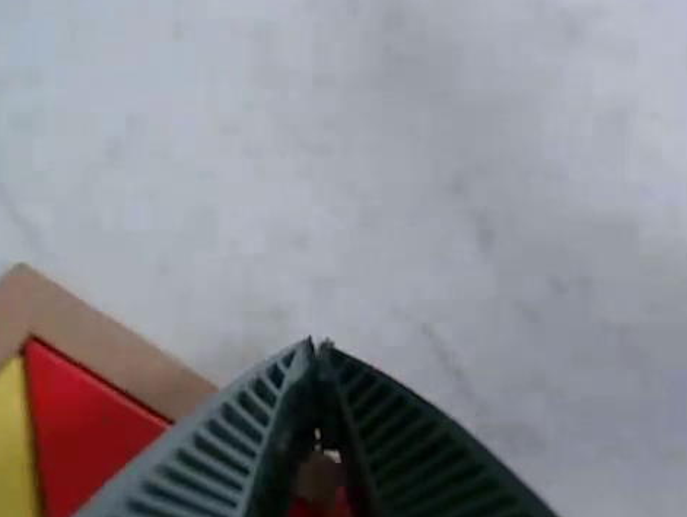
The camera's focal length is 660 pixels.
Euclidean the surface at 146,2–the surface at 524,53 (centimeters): 8.9
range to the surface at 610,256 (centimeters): 14.8
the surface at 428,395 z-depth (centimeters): 14.0
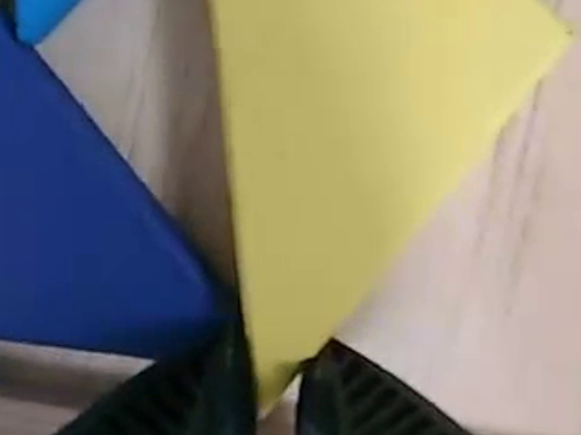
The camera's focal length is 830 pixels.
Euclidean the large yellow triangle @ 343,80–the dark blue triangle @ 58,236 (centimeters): 5.0
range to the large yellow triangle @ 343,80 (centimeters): 12.1
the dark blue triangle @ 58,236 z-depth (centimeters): 13.0
